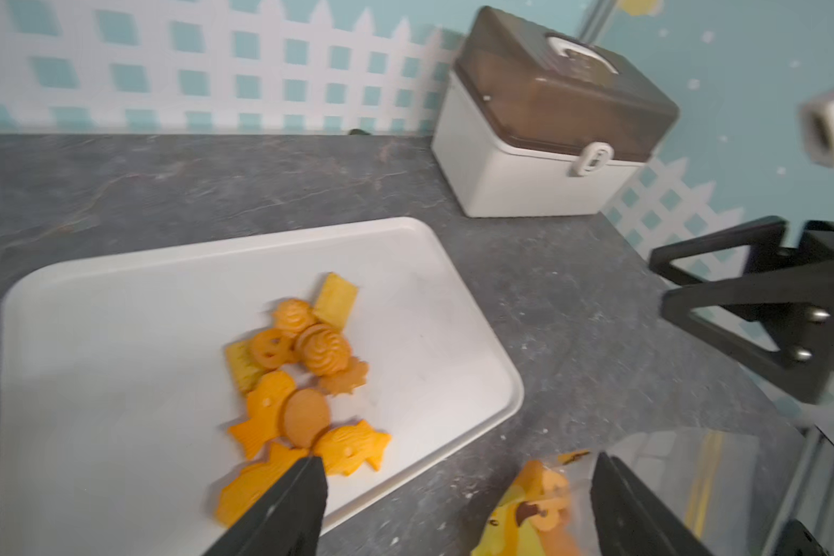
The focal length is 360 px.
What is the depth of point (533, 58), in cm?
41.6
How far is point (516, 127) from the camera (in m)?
0.45
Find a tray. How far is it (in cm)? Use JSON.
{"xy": [120, 402], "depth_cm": 26.3}
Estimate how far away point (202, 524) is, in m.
0.24
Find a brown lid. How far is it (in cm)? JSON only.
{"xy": [560, 94], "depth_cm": 42.8}
